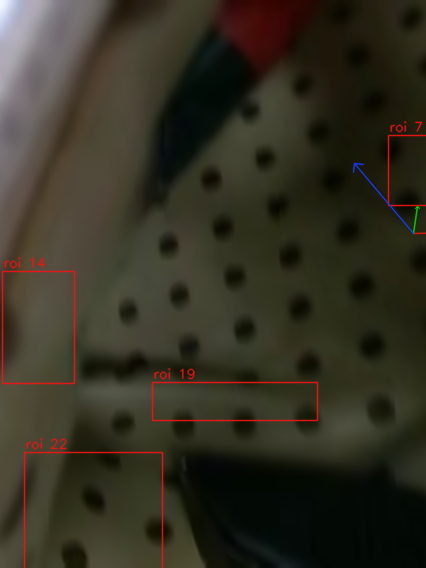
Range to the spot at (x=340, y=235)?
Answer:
Its depth is about 10.2 cm.
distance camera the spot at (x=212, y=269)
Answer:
The spot at (x=212, y=269) sits about 10.7 cm away.
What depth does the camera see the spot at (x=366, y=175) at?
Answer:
Somewhere near 10.3 cm.
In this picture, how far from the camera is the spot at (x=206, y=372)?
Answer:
Around 10.3 cm.
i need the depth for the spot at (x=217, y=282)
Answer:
It's roughly 10.6 cm from the lens.
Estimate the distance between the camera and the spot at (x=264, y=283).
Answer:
10.4 cm.
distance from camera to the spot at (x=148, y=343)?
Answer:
About 10.6 cm.
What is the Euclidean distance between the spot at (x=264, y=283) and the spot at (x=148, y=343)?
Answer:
Straight line: 1.9 cm.
